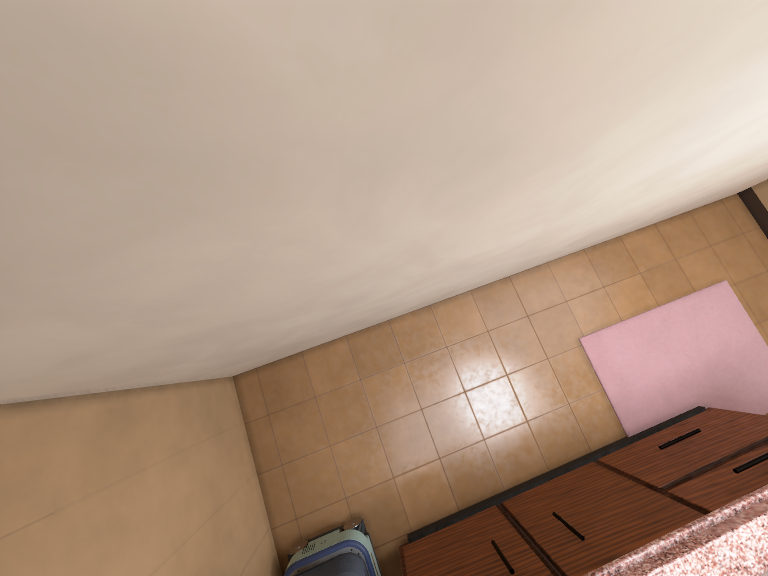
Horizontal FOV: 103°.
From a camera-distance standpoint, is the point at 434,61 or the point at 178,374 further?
the point at 178,374

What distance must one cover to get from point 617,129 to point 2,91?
2.296 ft

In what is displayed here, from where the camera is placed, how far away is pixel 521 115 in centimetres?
37.0

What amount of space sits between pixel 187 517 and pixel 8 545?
0.61 metres

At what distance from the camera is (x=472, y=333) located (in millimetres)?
2044

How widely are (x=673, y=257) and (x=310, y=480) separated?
113.91 inches

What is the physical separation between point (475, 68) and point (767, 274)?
10.828 ft

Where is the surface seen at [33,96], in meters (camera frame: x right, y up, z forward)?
(-0.204, 0.111, 0.179)

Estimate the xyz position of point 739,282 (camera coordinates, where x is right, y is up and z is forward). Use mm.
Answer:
(2532, 39, 2186)

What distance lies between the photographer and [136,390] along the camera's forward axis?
45.28 inches

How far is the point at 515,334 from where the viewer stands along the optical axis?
2.05m

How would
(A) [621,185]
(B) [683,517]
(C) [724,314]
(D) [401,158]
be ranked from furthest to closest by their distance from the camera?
(C) [724,314]
(B) [683,517]
(A) [621,185]
(D) [401,158]

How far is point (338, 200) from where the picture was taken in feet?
1.33

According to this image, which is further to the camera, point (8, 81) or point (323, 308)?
point (323, 308)

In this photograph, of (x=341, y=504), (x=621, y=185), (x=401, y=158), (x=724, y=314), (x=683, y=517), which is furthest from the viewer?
(x=724, y=314)

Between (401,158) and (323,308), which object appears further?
(323,308)

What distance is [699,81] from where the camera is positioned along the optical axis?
1.472 ft

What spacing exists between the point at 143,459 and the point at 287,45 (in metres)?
1.40

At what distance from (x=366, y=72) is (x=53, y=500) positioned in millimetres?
1203

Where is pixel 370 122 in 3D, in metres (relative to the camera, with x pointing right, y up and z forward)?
(-0.013, 0.158, 0.293)

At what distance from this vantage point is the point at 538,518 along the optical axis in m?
1.52

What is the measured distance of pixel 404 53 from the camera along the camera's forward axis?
237 mm

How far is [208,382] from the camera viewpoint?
1645mm
